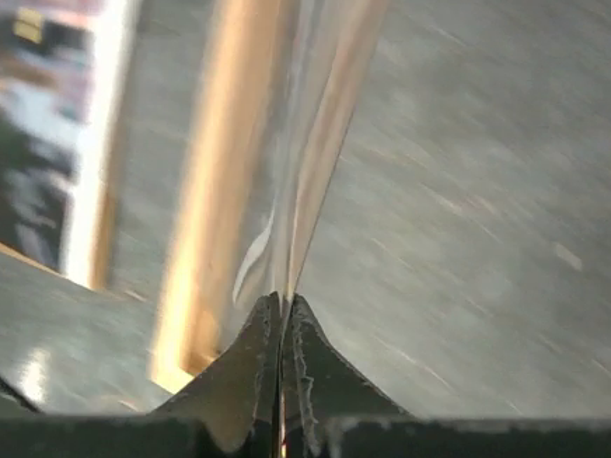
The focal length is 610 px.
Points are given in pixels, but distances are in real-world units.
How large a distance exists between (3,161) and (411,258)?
0.267m

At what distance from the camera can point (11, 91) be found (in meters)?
0.364

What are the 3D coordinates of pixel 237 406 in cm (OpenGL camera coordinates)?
(-0.9, -2.4, -8.0)

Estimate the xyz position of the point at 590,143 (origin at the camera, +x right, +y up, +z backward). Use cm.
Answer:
(10.1, 3.0, -21.8)

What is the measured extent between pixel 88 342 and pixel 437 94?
24.4cm

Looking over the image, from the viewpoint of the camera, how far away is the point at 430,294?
0.822ft

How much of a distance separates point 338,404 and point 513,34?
189 mm

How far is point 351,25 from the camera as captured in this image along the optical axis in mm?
259

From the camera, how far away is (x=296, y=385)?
0.090 m

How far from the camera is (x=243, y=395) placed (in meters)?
0.084

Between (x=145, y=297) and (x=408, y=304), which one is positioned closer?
(x=408, y=304)

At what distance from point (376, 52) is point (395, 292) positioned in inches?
3.96

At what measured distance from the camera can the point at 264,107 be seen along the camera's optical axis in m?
0.284

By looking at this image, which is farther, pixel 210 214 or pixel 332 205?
pixel 210 214

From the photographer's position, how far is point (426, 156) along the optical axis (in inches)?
9.73

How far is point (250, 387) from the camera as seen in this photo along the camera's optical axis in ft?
0.288

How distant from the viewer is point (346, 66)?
26.3 cm

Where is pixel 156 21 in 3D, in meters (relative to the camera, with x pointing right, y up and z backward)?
(-0.077, 0.106, -0.310)

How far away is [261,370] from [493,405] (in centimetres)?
17.4

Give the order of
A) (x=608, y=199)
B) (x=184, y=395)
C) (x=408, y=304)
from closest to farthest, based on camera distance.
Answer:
(x=184, y=395) → (x=608, y=199) → (x=408, y=304)

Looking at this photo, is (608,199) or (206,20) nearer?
(608,199)

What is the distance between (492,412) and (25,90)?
0.310m

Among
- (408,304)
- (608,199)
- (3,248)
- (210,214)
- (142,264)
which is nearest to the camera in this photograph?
(608,199)
